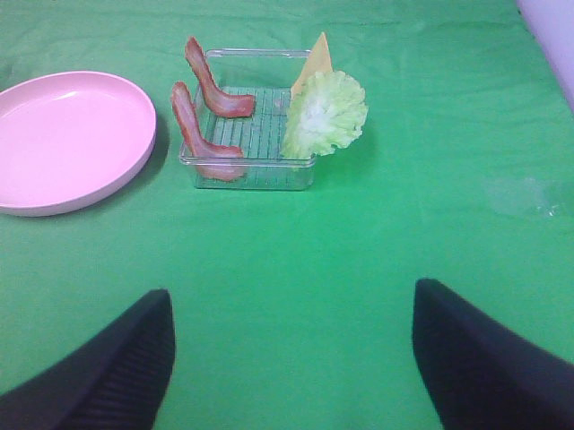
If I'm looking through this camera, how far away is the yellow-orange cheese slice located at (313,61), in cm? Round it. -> 50 cm
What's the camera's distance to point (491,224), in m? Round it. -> 0.43 m
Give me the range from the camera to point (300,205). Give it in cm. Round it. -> 45 cm
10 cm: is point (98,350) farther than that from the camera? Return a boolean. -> false
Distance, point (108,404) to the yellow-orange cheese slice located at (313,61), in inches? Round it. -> 18 in
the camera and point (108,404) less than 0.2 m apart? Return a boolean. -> true
